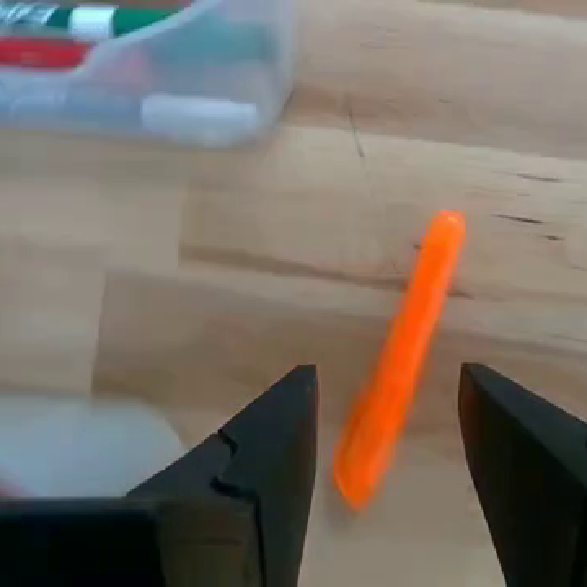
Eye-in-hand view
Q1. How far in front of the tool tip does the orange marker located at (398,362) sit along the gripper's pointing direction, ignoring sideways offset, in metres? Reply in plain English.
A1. For the fingertips to be even with the orange marker located at (398,362), the arm must advance 0.046 m.

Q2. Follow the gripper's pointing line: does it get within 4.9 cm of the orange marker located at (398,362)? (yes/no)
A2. Yes.

